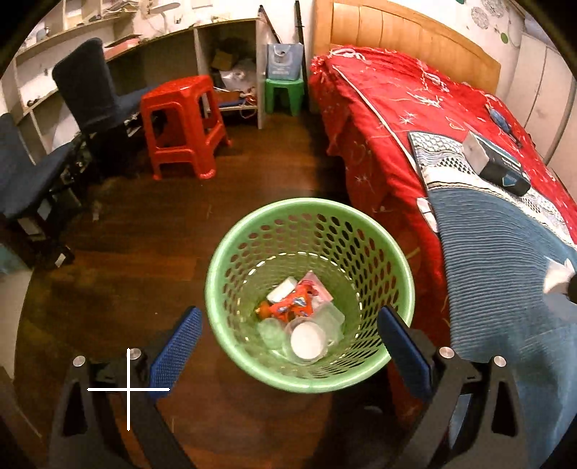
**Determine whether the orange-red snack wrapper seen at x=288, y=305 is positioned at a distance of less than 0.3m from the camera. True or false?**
false

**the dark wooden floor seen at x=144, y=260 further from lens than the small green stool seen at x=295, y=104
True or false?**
false

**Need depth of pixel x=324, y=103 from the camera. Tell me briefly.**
Pixel x=324, y=103 sits 0.866m from the camera.

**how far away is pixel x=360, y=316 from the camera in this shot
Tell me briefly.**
Pixel x=360, y=316 has a depth from the camera of 0.390m.

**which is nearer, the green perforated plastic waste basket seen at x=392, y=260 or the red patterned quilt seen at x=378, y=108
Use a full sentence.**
For the green perforated plastic waste basket seen at x=392, y=260 versus the red patterned quilt seen at x=378, y=108, closer to the camera is the green perforated plastic waste basket.

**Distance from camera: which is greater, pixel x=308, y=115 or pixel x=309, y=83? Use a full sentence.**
Between pixel x=308, y=115 and pixel x=309, y=83, the object deeper in the scene is pixel x=308, y=115.

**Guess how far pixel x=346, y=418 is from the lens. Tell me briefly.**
Pixel x=346, y=418 is at a depth of 0.458m.

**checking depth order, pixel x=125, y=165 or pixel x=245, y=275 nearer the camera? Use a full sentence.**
Looking at pixel x=125, y=165 and pixel x=245, y=275, what sits nearer the lens is pixel x=245, y=275.

